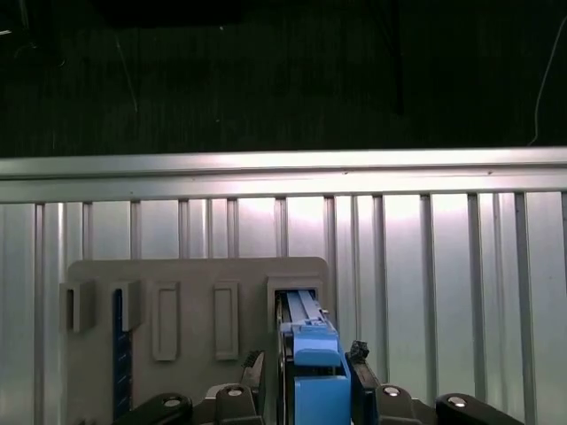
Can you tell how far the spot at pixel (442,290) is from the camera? 0.284 metres
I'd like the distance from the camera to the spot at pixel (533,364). 0.281 metres
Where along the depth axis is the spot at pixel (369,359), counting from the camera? 0.282 metres
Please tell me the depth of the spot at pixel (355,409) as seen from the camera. 0.120 metres
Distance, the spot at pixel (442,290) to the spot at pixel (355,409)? 0.195 metres
